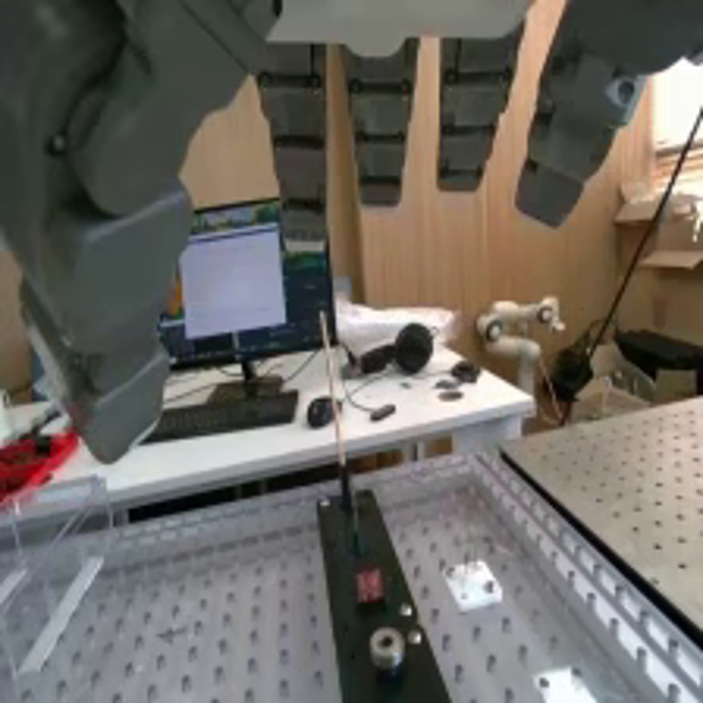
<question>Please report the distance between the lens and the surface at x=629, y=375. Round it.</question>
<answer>About 238 centimetres from the camera.</answer>
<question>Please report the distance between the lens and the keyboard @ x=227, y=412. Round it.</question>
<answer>About 104 centimetres from the camera.</answer>
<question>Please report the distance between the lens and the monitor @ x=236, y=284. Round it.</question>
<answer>About 116 centimetres from the camera.</answer>
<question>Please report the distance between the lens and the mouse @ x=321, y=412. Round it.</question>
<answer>About 93 centimetres from the camera.</answer>
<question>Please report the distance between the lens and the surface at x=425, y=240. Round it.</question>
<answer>About 273 centimetres from the camera.</answer>
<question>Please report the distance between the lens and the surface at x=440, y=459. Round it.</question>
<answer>About 58 centimetres from the camera.</answer>
